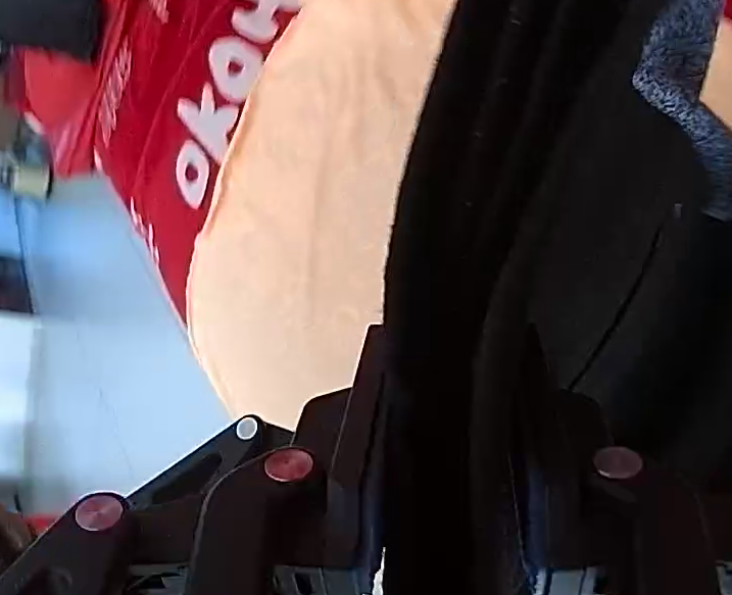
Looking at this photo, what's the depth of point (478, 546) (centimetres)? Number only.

9.0

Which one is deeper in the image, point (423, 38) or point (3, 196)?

point (3, 196)

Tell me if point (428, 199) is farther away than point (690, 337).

No.

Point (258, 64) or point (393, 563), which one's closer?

point (393, 563)

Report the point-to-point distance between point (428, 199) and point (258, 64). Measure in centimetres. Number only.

60.7

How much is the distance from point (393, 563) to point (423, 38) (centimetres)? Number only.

43.6

